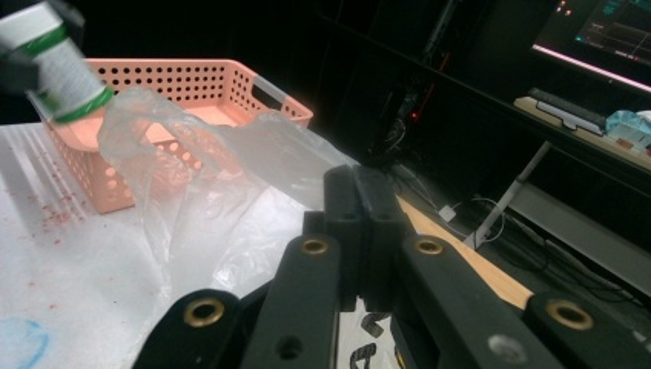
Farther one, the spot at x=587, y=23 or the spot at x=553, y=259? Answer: Farther: the spot at x=553, y=259
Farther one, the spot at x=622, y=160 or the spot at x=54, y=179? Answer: Farther: the spot at x=622, y=160
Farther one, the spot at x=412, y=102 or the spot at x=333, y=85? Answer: Farther: the spot at x=412, y=102
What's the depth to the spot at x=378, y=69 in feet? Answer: It's roughly 5.0 feet from the lens.
